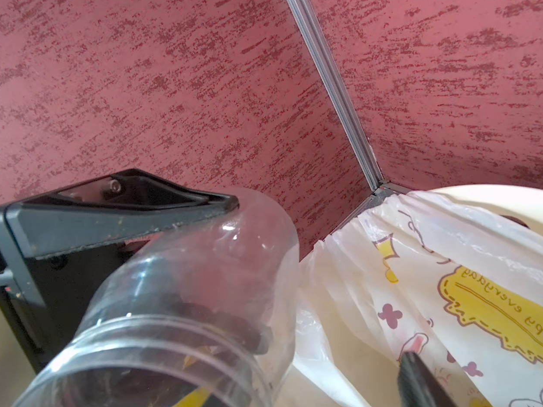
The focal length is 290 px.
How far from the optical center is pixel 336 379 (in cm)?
20.4

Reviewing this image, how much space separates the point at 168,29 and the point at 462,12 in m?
0.49

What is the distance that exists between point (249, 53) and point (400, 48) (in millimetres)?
311

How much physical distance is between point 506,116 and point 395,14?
228 millimetres

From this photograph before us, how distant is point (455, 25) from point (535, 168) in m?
0.23

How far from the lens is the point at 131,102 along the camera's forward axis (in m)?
0.59

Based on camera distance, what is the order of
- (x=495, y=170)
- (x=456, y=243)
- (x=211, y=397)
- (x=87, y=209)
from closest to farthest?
1. (x=211, y=397)
2. (x=87, y=209)
3. (x=456, y=243)
4. (x=495, y=170)

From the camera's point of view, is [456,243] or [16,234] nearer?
[16,234]

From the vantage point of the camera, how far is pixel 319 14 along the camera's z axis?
2.020 feet

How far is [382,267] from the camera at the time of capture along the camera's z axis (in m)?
0.24

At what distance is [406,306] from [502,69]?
334 mm

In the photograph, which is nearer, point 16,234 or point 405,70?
point 16,234

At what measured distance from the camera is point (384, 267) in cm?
23.9

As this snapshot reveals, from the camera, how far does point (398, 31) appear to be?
0.46m

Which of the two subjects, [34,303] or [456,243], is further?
[456,243]

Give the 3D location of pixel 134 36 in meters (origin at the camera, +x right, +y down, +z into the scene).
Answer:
(-0.233, -0.273, 0.567)

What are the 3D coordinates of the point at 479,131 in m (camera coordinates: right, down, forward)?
(0.346, -0.111, 0.432)

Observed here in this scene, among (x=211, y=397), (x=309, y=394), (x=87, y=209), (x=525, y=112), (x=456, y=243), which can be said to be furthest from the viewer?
(x=525, y=112)

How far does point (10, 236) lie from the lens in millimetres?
132

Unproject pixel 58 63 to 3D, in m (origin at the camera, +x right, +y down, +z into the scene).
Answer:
(-0.336, -0.211, 0.545)

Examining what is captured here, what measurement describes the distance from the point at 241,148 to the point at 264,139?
0.06 m

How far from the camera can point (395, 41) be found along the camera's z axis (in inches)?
18.79

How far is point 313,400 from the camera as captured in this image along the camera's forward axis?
213 millimetres
